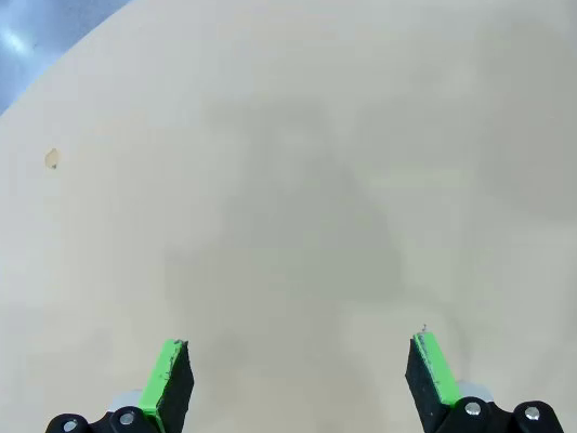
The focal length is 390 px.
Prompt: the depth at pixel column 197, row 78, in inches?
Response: 11.2 in

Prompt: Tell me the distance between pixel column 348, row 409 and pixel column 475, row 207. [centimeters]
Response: 15.9 cm

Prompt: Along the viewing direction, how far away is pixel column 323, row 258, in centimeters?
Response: 25.1 cm

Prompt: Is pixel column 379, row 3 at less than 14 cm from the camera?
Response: no

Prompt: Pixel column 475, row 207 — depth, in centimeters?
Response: 24.3 cm

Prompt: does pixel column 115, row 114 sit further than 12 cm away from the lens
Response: yes

